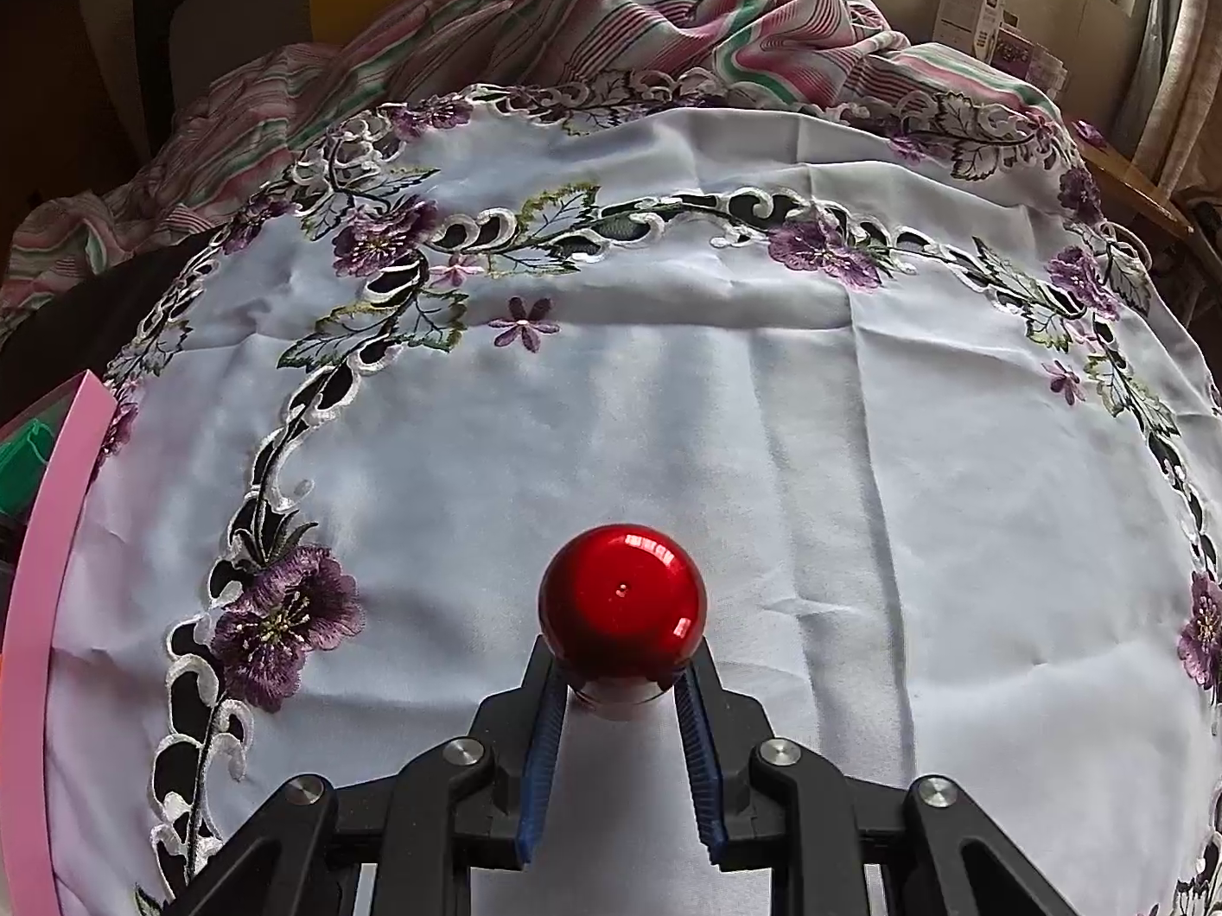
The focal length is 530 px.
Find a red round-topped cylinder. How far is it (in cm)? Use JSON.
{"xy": [623, 598], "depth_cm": 9.2}
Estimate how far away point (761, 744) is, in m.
0.079
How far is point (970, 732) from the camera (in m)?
0.125
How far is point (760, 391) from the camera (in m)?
0.186
